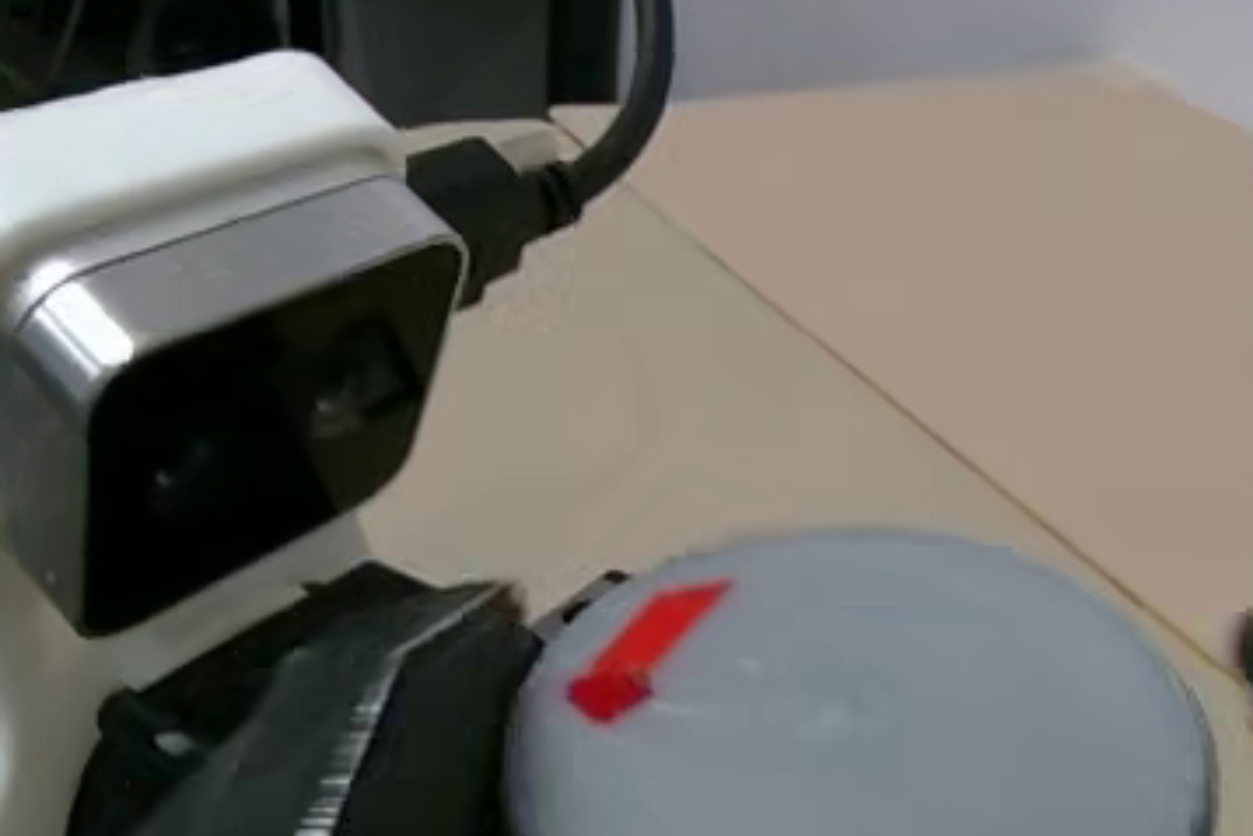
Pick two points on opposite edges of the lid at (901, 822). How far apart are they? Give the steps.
Physical size ≈ 4.2 cm
Opposite edges: (512, 822), (1209, 822)
Size in pixels = 1209 - 512 = 697 px
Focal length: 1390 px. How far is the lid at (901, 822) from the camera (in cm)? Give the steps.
Distance = focal length × physical size / size in pixels = 1390 × 4.2 / 697 = 8.4 cm
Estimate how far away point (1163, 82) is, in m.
0.78
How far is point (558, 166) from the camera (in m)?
0.17
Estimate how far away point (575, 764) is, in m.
0.09
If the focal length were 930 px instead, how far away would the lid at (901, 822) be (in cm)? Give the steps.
Distance = focal length × physical size / size in pixels = 930 × 4.2 / 697 = 5.6 cm
